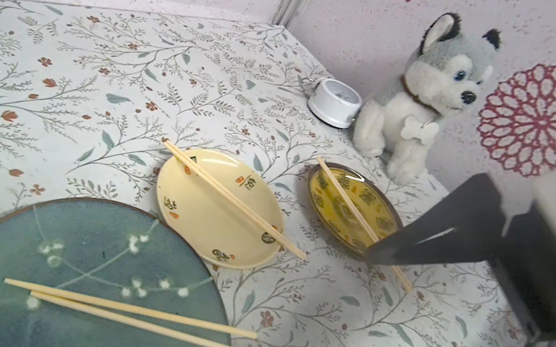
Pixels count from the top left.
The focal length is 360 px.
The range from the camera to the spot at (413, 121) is 63.5 cm.
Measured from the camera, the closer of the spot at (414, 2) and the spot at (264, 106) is the spot at (264, 106).
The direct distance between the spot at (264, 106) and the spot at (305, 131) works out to 7.7 cm.
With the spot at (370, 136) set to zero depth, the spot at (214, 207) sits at -26.9 cm.
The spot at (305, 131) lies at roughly 61.0 cm from the camera.
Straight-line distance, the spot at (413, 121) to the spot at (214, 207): 38.9 cm.
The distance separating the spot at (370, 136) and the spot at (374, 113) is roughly 3.9 cm.
